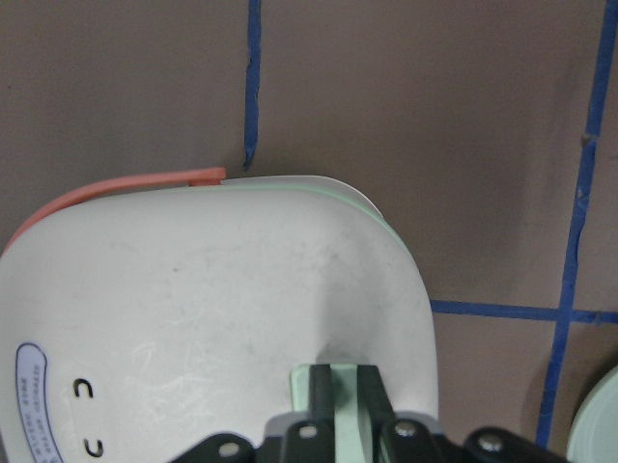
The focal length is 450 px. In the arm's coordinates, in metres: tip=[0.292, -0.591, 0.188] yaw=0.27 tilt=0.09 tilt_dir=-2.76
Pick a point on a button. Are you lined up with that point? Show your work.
Button: at (299, 383)
Going straight down, the gripper lands at: (344, 393)
Error right in the image ≈ -0.016 m
Error up in the image ≈ 0.003 m
Image right, in the arm's axes = (cos(yaw), sin(yaw)) = (cos(0.27), sin(0.27)) = (0.964, 0.267)
Image up, in the arm's axes = (-sin(yaw), cos(yaw)) = (-0.267, 0.964)
Move = error right × image right + error up × image up = -0.016 × (0.964, 0.267) + 0.003 × (-0.267, 0.964) = (-0.016, -0.001) m
Target = tip + move = (0.292, -0.591) + (-0.016, -0.001) = (0.276, -0.592) m
Distance to move = √((-0.016)² + (-0.001)²) = 0.016 m
Lined up (within 0.02 m)? 0.016 < 0.02, so yes
